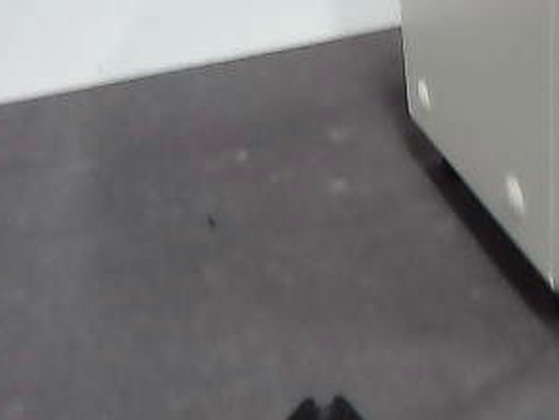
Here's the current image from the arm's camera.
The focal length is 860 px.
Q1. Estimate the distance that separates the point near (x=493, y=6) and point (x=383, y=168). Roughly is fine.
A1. 0.19 metres.

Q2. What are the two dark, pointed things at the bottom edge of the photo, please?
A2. Probably the gripper's fingertips.

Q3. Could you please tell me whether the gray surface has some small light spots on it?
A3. Yes, there are a few faint light spots on the gray surface.

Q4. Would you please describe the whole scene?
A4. The photo shows a mostly bare, dark gray surface with a few faint light spots and a tiny dark speck. A pale, boxy object with whitish round spots on its side stands at the right, and a white area lies along the upper left. Two dark tips, probably the gripper's, poke in at the bottom edge.

